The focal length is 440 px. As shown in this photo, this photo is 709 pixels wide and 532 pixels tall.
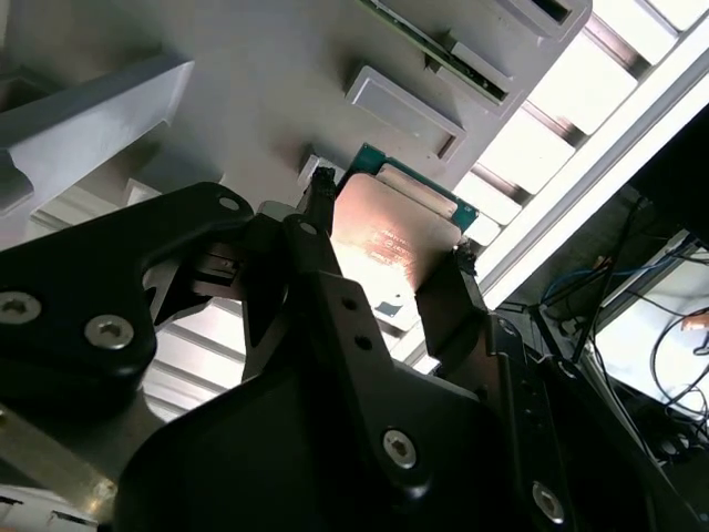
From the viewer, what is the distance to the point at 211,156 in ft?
0.74

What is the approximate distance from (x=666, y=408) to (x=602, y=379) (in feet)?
2.13

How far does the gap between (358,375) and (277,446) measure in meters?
0.02

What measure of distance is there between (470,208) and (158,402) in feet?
1.00

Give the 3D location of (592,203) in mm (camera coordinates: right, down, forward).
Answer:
(135, -34, 246)

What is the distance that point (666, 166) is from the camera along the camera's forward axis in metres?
1.03

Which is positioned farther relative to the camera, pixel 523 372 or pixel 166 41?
pixel 166 41

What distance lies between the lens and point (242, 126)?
8.57 inches

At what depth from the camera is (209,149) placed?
0.22 m

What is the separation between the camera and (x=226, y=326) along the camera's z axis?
299 millimetres

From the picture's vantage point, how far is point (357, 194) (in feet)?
0.44

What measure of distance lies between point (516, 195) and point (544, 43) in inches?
3.13

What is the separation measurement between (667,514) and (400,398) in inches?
2.11

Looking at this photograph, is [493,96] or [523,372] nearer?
[523,372]

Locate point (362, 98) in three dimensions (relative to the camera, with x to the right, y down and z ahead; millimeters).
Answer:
(5, -75, 199)

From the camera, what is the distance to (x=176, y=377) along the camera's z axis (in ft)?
1.08

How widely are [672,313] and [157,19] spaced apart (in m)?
1.44

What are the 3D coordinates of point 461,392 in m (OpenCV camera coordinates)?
(0.022, 0.026, 0.089)

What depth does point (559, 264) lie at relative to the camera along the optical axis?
1.29m

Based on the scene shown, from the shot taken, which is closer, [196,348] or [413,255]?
[413,255]

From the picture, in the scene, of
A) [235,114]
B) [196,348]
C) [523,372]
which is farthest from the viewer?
[196,348]

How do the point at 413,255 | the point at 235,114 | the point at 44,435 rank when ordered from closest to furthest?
the point at 44,435 < the point at 413,255 < the point at 235,114

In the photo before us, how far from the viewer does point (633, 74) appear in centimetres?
21.0
